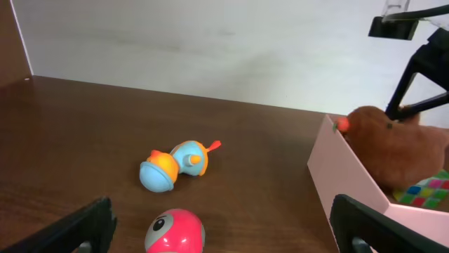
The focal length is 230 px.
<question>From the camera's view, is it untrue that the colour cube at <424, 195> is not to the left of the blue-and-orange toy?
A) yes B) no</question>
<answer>B) no</answer>
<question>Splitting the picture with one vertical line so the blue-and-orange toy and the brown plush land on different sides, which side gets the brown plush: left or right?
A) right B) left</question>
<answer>A) right</answer>
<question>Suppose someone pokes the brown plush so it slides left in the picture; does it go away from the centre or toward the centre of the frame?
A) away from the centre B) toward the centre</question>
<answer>B) toward the centre</answer>
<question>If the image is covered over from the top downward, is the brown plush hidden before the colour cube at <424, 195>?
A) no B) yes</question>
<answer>B) yes</answer>
